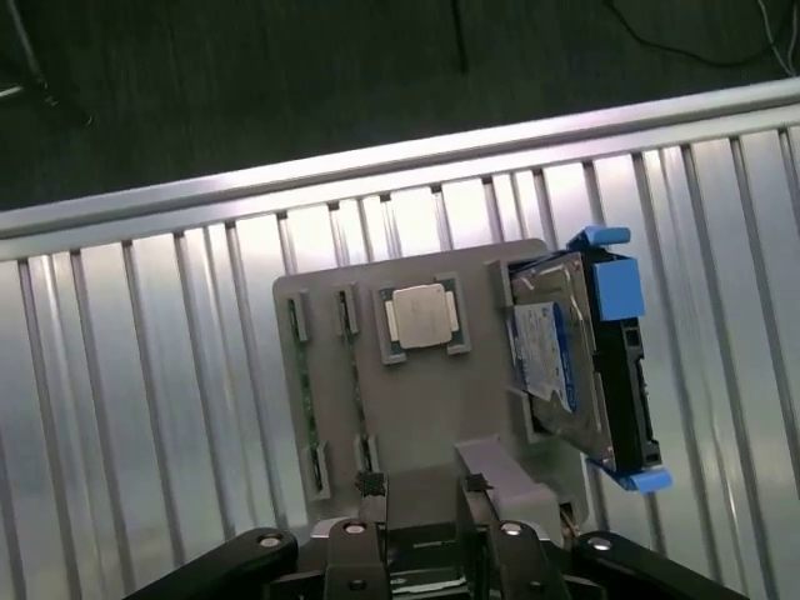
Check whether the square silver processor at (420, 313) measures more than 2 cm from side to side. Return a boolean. True
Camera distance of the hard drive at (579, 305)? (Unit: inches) Roughly 9.1 in
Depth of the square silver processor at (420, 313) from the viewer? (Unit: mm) Roughly 353 mm
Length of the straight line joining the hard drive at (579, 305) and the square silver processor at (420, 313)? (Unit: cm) Roughly 14.1 cm
